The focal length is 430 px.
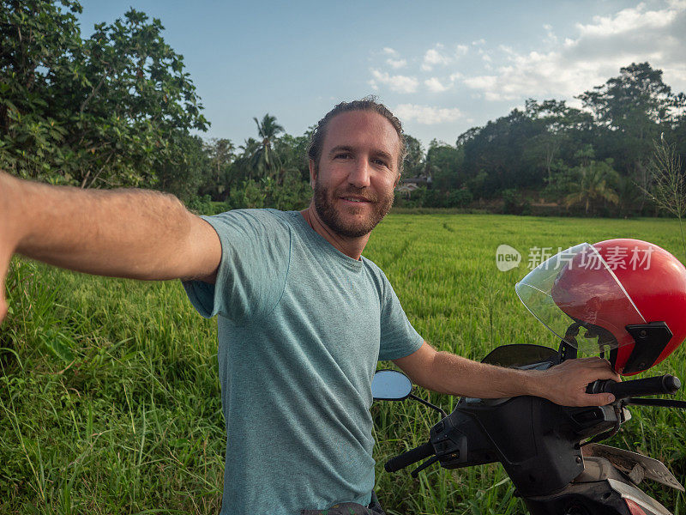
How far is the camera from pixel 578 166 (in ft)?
132

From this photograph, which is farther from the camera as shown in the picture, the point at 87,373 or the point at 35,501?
the point at 87,373

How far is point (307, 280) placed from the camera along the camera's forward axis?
1.06 meters

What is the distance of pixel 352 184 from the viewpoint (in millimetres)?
1277

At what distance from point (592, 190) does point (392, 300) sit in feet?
113

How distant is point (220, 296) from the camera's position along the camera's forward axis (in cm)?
84

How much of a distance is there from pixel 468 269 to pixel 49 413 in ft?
18.5

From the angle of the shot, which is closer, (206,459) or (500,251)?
(500,251)

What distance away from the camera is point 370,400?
135cm

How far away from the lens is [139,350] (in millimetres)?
2922

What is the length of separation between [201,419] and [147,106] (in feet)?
18.2

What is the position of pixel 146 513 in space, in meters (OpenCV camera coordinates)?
(-0.77, 1.00, 1.69)

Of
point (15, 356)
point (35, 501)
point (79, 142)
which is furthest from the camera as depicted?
point (79, 142)

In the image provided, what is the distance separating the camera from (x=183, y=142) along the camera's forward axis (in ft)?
25.6

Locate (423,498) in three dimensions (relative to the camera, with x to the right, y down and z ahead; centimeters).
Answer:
(33, 100, 180)

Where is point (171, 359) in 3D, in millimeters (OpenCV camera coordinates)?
(-1172, 696, 2955)

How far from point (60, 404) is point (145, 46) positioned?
570cm

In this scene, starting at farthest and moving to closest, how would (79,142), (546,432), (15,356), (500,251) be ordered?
(79,142) → (15,356) → (500,251) → (546,432)

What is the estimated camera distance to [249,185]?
27.0 m

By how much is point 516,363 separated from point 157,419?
189 centimetres

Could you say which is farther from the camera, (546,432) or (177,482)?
(177,482)

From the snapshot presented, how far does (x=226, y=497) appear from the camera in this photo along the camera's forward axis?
1.12 meters

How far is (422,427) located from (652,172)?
78.0 inches
